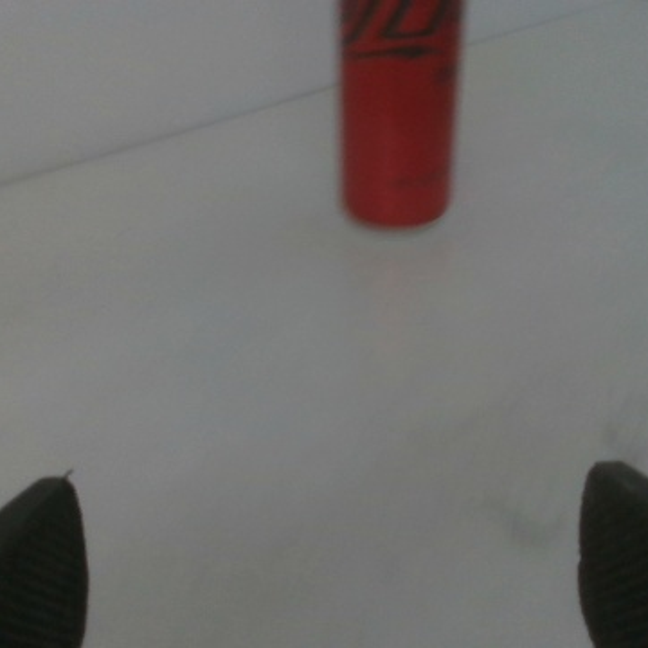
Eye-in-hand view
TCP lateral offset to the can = right by 4.0 cm
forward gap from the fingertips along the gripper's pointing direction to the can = 27.2 cm
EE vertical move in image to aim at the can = up
